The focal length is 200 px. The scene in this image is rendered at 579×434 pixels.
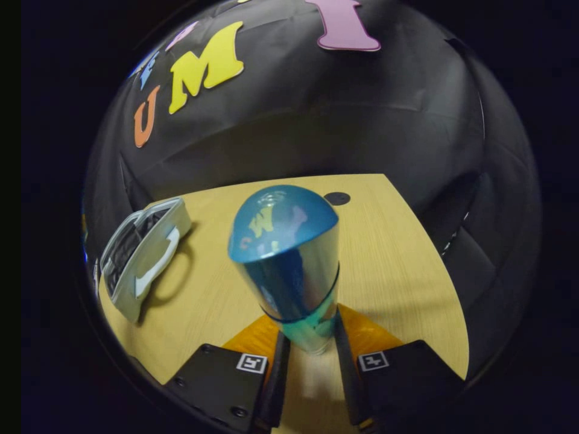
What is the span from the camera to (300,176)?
2.176ft

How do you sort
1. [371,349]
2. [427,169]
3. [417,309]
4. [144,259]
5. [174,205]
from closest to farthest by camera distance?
[371,349] < [417,309] < [144,259] < [174,205] < [427,169]

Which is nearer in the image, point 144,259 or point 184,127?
point 144,259

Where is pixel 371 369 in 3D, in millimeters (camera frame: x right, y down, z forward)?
(33, 73, 54)

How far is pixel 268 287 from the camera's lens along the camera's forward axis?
2.56 inches

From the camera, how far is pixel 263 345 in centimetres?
8.6

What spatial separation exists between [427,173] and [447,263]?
47.8 centimetres

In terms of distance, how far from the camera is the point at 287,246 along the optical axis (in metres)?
0.057

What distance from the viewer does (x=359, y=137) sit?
1.783 feet

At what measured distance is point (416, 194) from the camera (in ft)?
1.982

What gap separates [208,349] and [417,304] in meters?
0.231

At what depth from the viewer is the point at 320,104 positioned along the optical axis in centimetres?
50.9

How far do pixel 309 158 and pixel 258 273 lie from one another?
0.613 meters

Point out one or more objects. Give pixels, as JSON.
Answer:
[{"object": "table", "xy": [401, 258]}, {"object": "suitcase", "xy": [132, 256]}]

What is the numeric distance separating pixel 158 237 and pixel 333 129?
0.566 m

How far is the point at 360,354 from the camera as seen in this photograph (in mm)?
71

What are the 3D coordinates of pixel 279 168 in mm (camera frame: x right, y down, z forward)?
(-36, -190, 663)

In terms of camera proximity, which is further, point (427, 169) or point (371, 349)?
point (427, 169)
